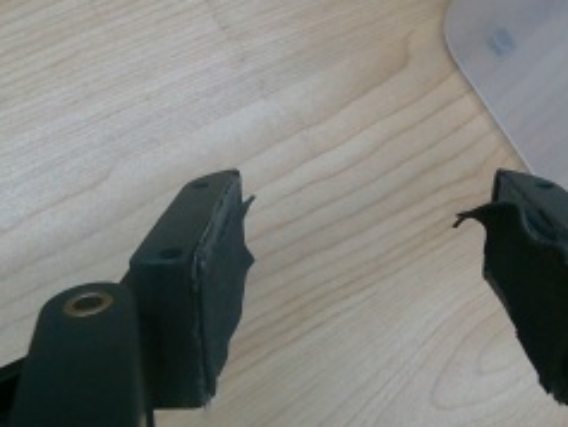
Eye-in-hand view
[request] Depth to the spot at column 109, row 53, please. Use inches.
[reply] 7.9
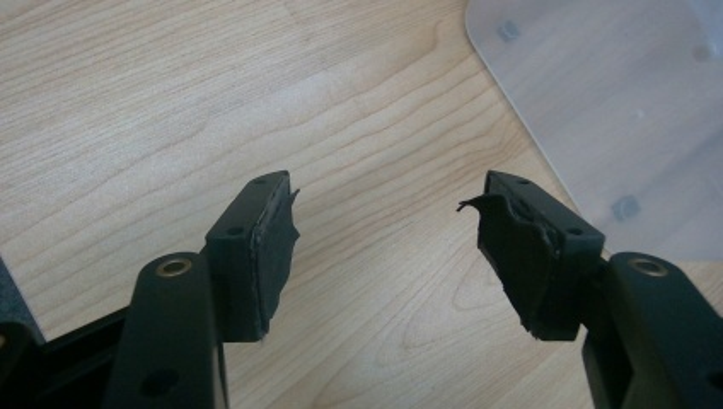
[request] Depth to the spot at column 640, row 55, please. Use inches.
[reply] 8.9
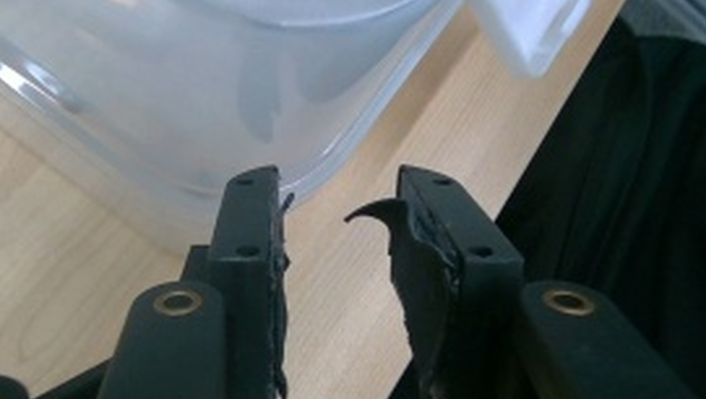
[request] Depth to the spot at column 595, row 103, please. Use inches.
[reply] 13.3
